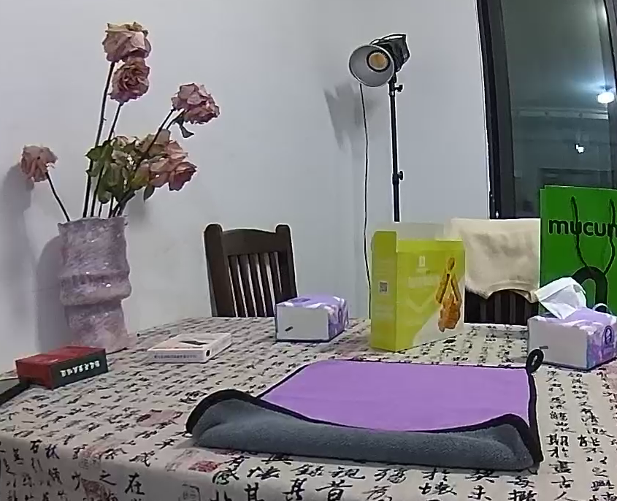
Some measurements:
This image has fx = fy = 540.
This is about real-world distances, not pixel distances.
(1) If I drew a straight line from pixel 477,448 to pixel 525,21, how long would it be? Tell me briefly.
Solution: Estimated: 2477 millimetres.
(2) Which object has the greater depth, pixel 458,195 or pixel 477,448? Answer in a sentence.
Solution: I think pixel 458,195.
(3) Camera distance of pixel 141,54? Answer in a sentence.
Solution: Its depth is about 800 millimetres.
(4) how far pixel 509,488 from pixel 458,195
Answer in a sentence.
Solution: The distance is about 2072 millimetres.
(5) How far does the camera sit from pixel 525,21? Tell me briefly.
Solution: About 2295 millimetres.
(6) In three-dimensional space, how far apart are pixel 141,54 and pixel 373,412? Tell me briefly.
Solution: 650 millimetres or so.
